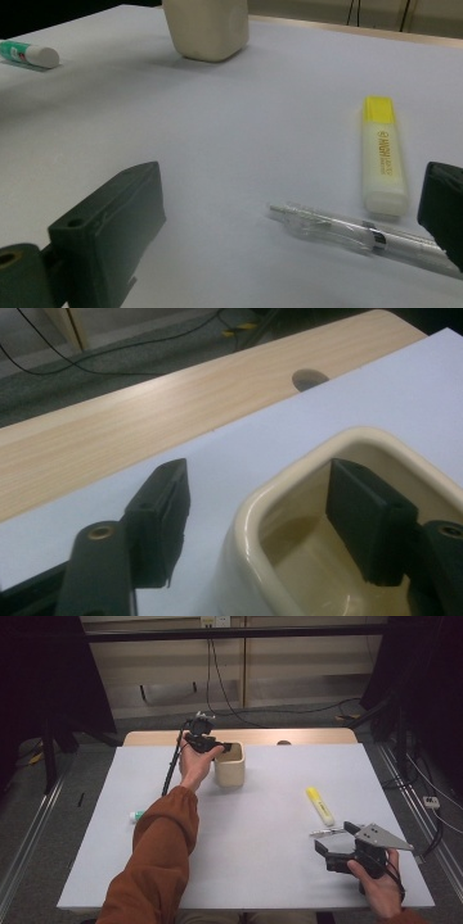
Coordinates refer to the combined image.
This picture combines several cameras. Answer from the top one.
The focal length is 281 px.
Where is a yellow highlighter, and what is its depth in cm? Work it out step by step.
Position in the image: (384, 154)
Edges: (362, 158), (402, 158)
Size in the image = 402 - 362 = 40 px
True size: about 2.5 cm
Distance from the camera = focal length * true size / size in the image = 281 * 2.5 / 40 = 17.6 cm
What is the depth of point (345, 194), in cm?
17.5
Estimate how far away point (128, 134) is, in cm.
23.8
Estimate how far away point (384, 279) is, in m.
0.133
